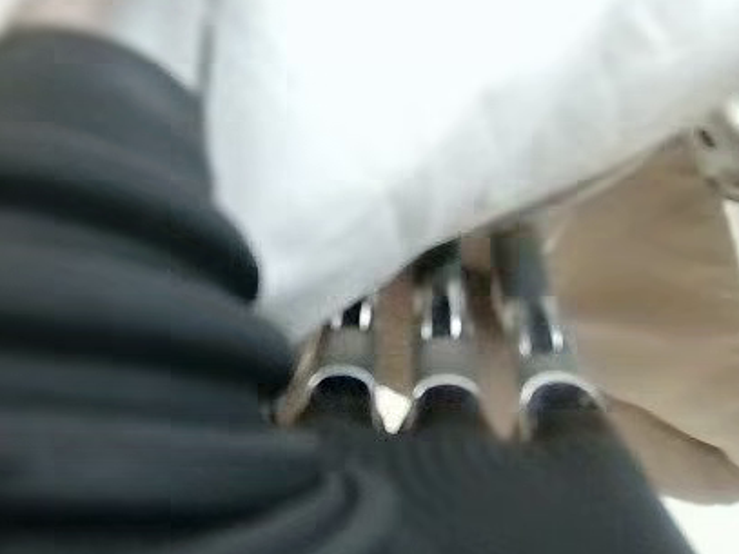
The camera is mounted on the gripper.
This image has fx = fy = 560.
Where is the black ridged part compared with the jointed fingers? The black ridged part is to the left of the jointed fingers.
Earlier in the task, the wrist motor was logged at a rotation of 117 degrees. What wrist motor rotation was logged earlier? 117 degrees
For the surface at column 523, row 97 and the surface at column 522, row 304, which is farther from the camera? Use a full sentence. Checking the surface at column 523, row 97 against the surface at column 522, row 304, the farther from the camera turns out to be the surface at column 522, row 304.
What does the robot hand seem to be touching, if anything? Possibly something pale and white; it's too blurry to be sure.
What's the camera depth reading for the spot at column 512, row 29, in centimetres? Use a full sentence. Looking through the camera, the spot at column 512, row 29 is about 9.4 centimeters away.
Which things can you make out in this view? I can see a dark robot hand with metallic finger joints, a black ridged part, a large white thing and a tan-brown surface.
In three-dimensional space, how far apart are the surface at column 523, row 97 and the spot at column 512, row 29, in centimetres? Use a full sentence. The segment joining the surface at column 523, row 97 and the spot at column 512, row 29 has a length of 1.1 centimeters.
